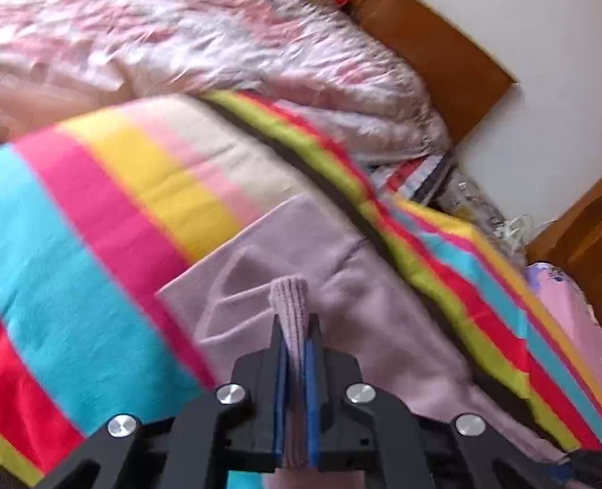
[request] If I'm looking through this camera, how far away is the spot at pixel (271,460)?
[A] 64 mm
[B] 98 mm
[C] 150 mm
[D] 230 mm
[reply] A
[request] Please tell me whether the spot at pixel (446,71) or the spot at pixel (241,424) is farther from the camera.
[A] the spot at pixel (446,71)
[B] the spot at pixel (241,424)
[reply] A
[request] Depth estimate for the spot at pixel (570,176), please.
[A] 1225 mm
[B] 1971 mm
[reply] A
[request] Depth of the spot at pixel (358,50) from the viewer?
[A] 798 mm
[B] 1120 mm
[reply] B
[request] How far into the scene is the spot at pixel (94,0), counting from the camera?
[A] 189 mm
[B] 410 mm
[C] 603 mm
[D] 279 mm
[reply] C
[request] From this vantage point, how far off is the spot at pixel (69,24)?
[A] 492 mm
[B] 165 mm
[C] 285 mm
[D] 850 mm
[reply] A
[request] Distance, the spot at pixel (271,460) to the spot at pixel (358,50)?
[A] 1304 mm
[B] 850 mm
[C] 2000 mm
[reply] A
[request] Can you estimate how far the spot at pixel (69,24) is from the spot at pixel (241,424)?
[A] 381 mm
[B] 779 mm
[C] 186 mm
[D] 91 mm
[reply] B
